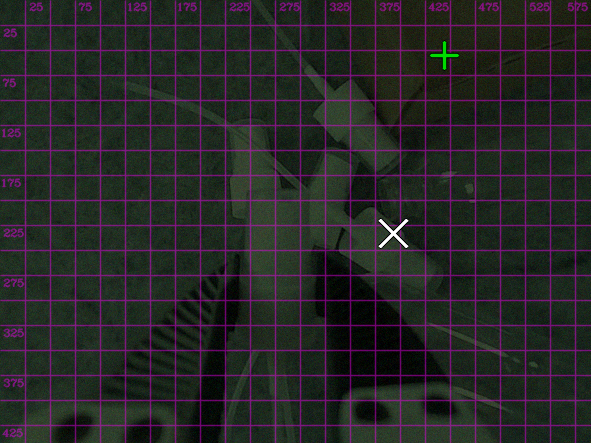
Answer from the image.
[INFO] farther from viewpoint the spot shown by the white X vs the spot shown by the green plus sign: the spot shown by the green plus sign
